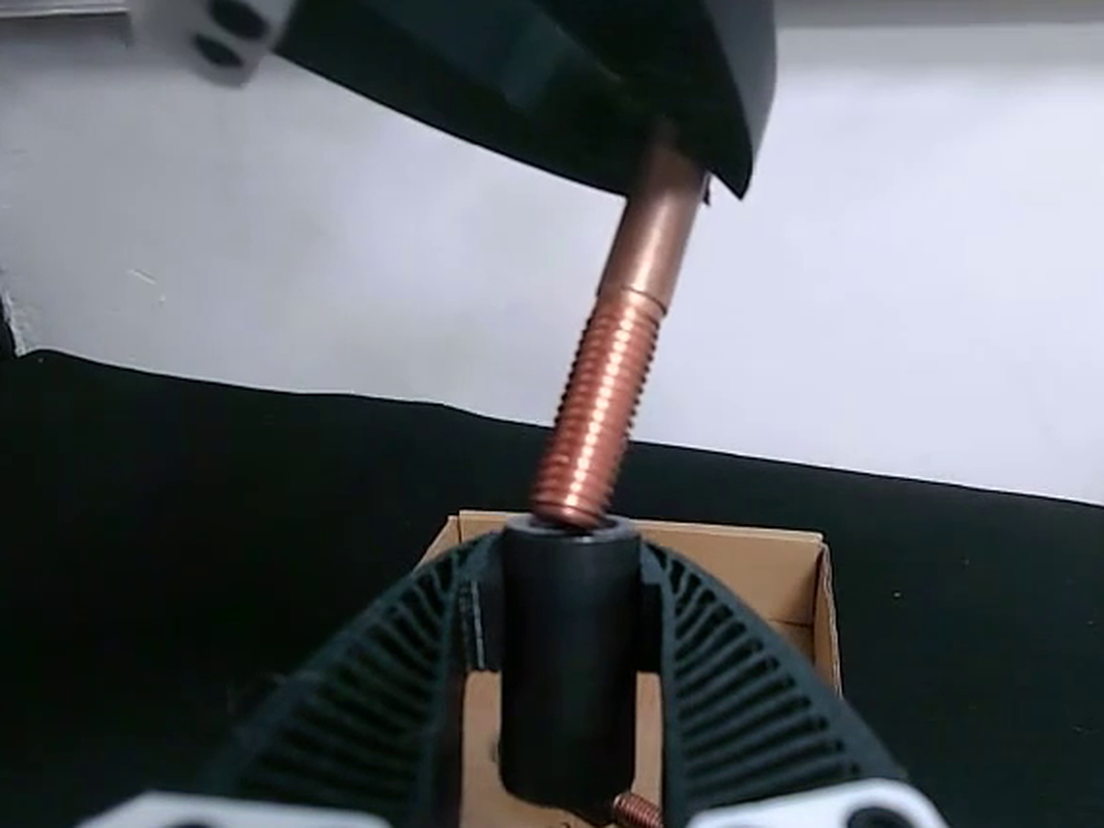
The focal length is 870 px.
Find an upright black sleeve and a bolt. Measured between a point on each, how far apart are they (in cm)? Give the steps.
Upright black sleeve: pixel (564, 676), depth ≈ 12.2 cm
Bolt: pixel (608, 386), depth ≈ 12.8 cm
Gap in the image plane ≈ 4.1 cm
Depth gap = 12.8 − 12.2 = 0.6 cm
Straight-line distance = √(gap in the image plane² + depth gap²) = √(4.1² + 0.6²) = 4.1 cm
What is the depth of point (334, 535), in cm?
44.5
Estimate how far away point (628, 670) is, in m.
0.126
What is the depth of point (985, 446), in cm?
46.1
